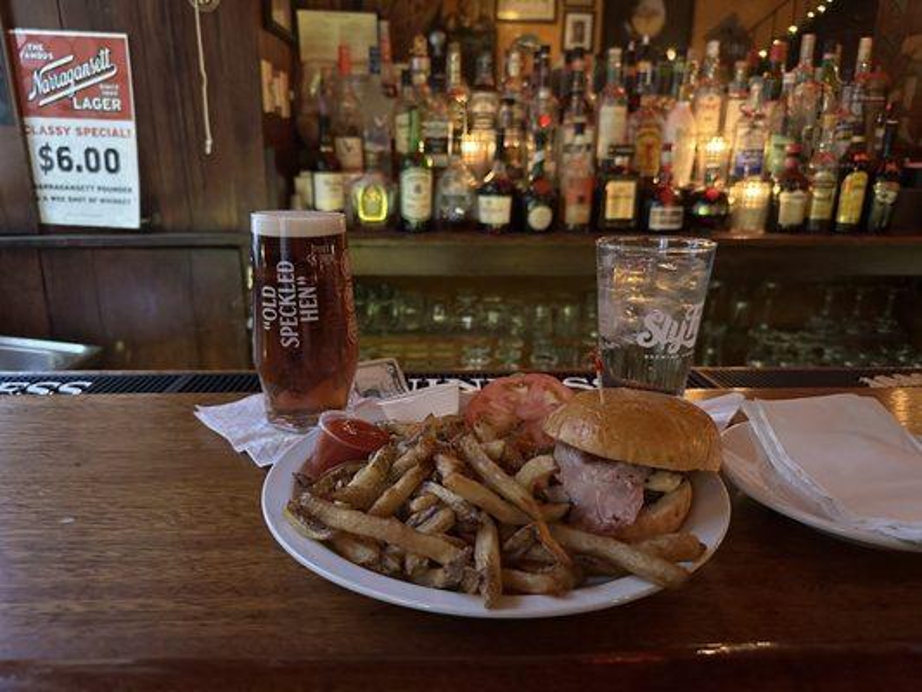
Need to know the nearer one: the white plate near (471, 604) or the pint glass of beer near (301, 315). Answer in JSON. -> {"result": "white plate"}
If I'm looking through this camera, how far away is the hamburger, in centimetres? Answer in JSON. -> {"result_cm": 53.1}
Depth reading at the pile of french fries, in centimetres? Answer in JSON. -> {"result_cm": 53.1}
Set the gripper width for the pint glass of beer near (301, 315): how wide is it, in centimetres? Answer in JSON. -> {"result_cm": 8.0}
